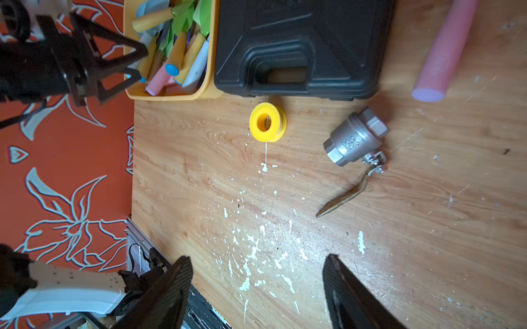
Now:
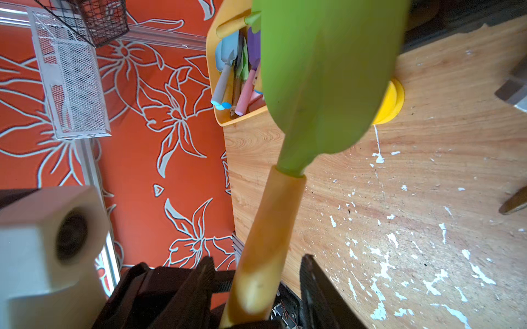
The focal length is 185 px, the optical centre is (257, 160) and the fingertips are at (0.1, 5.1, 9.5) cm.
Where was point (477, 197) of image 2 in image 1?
[309, 205]
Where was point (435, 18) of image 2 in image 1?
[303, 82]
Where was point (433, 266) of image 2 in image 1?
[281, 249]
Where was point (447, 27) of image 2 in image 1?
[308, 91]
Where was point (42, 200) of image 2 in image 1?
out of view
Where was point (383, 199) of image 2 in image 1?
[262, 199]
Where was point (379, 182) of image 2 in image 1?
[261, 186]
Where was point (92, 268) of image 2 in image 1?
out of view
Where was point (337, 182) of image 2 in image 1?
[234, 180]
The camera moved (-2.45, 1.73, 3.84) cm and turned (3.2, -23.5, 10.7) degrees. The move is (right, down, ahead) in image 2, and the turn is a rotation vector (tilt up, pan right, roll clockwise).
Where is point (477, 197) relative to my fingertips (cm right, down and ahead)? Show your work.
In image 1: (309, 205)
Lens distortion: small
Without the rotation = (309, 205) rotated by (-3.2, 23.5, -10.7) degrees = (421, 207)
Shift in x = 421 - 477 = -56 px
Pixels from centre = 421 - 257 = 164 px
Depth = (focal length * move right - pixels from centre * move ahead) / shift = (185 * (-2.45) - 164 * 3.84) / (-56) = (-453.25 - 629.76) / (-56) = -1083.01 / (-56) = 19.3 cm
Right of the camera: about 23.0 cm
Down from the camera: about 3.6 cm
Offset = (right, down, depth) - fingertips = (23.0, 3.6, 19.3) - (0.1, 5.1, 9.5) = (22.9, -1.5, 9.8) cm
If I closed now, would that point be between the fingertips? no
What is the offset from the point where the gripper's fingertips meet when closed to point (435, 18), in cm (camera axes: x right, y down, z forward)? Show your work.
In image 1: (303, 82)
Lens distortion: small
Without the rotation = (303, 82) rotated by (-3.2, 23.5, -10.7) degrees = (377, 64)
Shift in x = 377 - 435 = -58 px
Pixels from centre = 377 - 257 = 120 px
Depth = (focal length * move right - pixels from centre * move ahead) / shift = (185 * (-2.45) - 120 * 3.84) / (-58) = (-453.25 - 460.8) / (-58) = -914.05 / (-58) = 15.8 cm
Right of the camera: about 15.3 cm
Down from the camera: about -11.4 cm
Offset = (right, down, depth) - fingertips = (15.3, -11.4, 15.8) - (0.1, 5.1, 9.5) = (15.2, -16.5, 6.3) cm
If I closed now, would that point be between the fingertips? no
